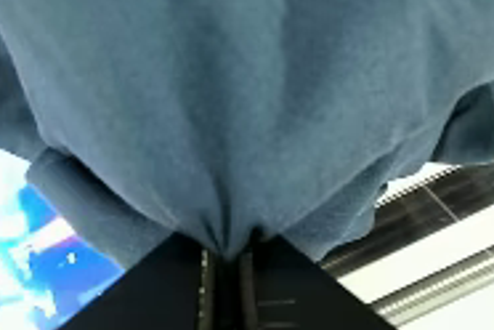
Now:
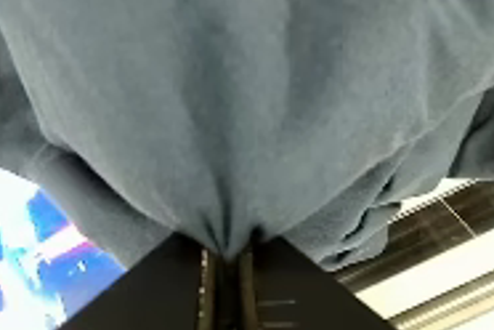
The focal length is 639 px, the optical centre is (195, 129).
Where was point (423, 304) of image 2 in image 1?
[405, 288]
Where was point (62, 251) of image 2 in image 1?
[52, 243]
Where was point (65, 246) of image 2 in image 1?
[54, 238]
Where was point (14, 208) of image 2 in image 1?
[4, 197]
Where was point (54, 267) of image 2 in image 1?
[44, 259]
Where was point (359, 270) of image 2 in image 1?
[348, 254]
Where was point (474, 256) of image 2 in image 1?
[455, 240]
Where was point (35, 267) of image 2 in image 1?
[25, 259]
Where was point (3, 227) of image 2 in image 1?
out of view
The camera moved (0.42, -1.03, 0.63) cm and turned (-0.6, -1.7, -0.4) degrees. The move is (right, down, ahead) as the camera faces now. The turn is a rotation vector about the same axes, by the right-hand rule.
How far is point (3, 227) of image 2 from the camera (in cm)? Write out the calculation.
In image 1: out of view, so can't triangulate
Depth by eye ≈ 38.0 cm
